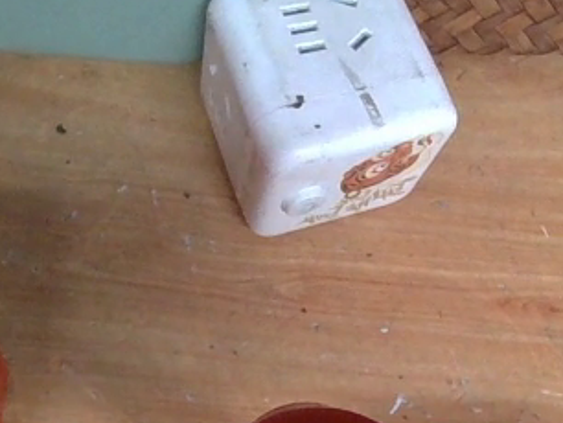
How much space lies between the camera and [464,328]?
22.7 cm

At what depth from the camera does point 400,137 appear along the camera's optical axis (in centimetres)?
18.9

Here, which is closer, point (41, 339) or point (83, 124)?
point (41, 339)

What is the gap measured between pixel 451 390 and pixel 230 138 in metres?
0.10

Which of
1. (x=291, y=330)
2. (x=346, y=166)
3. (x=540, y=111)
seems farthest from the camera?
(x=540, y=111)

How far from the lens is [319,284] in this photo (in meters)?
0.23

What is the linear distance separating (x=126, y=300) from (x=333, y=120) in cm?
8.4

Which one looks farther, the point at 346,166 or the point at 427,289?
the point at 427,289

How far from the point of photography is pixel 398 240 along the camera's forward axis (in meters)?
0.24

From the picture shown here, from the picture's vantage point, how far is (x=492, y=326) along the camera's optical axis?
0.751 ft

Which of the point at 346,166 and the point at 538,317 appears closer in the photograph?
the point at 346,166

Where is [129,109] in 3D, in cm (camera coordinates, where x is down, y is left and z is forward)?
(-3.4, 5.1, 24.3)

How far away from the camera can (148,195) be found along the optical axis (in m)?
0.23

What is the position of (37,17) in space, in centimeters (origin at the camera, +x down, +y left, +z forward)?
(-5.8, 7.2, 21.6)

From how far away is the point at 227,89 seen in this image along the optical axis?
20.1 cm

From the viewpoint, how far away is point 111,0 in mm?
207

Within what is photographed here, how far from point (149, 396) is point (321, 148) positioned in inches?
3.42

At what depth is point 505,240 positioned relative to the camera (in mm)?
243

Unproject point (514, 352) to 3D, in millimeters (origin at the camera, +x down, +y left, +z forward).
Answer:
(45, -75, 227)

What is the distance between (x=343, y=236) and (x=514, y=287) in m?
0.06

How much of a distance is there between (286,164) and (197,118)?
0.07 m

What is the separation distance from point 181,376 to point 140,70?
0.11 meters

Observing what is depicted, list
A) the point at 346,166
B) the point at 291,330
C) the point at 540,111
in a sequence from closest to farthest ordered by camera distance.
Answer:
the point at 346,166 < the point at 291,330 < the point at 540,111
